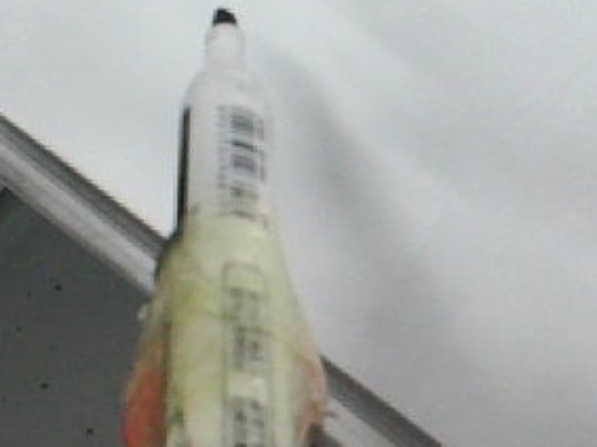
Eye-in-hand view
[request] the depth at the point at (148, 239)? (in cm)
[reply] 27.7 centimeters
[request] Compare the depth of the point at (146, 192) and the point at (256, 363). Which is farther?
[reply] the point at (146, 192)
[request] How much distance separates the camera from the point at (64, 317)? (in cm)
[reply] 117.2 centimeters
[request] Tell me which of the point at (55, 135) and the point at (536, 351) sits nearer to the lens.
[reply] the point at (536, 351)
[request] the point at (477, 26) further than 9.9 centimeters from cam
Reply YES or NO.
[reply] YES
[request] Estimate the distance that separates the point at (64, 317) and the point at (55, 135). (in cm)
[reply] 92.2 centimeters
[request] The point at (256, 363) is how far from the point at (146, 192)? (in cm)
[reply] 15.7 centimeters
